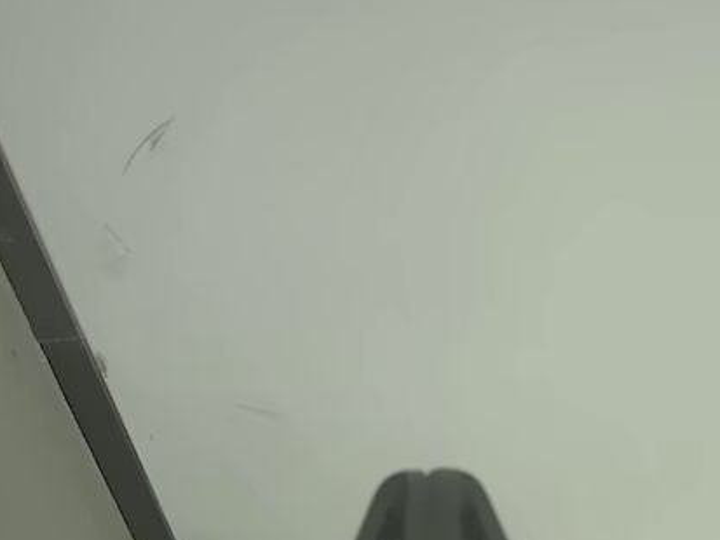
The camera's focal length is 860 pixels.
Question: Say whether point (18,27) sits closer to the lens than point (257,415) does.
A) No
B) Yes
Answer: B

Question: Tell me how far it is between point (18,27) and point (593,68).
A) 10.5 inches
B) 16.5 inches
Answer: B

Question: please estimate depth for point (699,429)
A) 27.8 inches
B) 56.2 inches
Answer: A

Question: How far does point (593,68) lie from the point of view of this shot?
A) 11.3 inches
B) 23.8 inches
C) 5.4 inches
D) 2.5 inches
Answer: B

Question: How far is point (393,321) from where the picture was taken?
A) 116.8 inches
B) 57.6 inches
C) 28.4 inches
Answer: C

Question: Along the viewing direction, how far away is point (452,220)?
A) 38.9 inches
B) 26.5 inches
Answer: B

